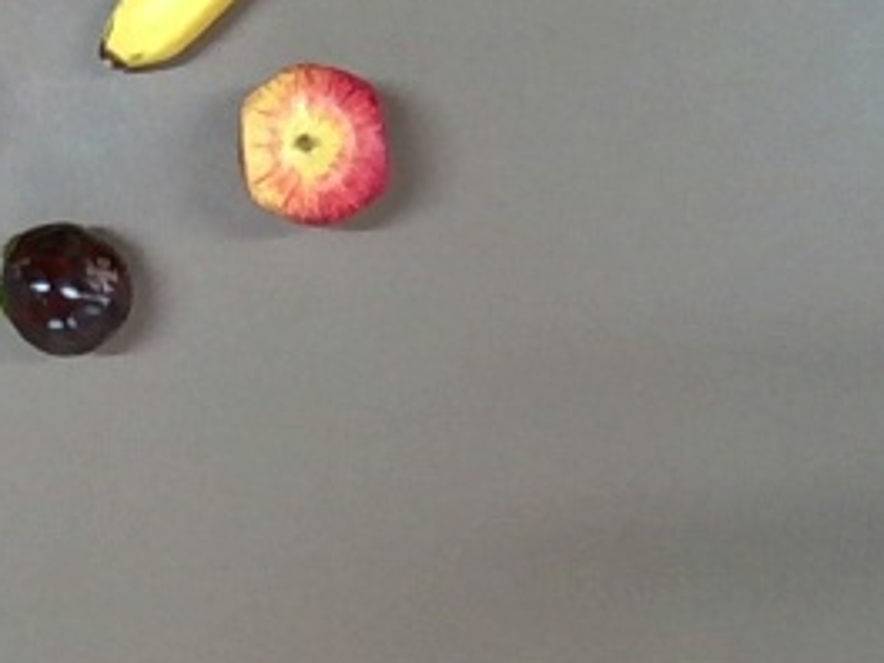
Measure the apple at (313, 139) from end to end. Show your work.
Real size ≈ 6.8 cm
Endpoints: (307, 64), (321, 224)
Size in the image = √((321 - 307)² + (224 - 64)²) = 161 px
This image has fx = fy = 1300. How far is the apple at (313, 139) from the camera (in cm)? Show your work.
Depth = focal length · real size / size in the image = 1300 · 6.8 / 161 = 54.9 cm
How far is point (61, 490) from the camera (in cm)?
64.7
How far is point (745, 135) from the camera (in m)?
0.60
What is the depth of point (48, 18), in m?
0.61
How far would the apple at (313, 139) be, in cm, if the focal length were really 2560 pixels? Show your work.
Depth = focal length · real size / size in the image = 2560 · 6.8 / 161 = 108.1 cm
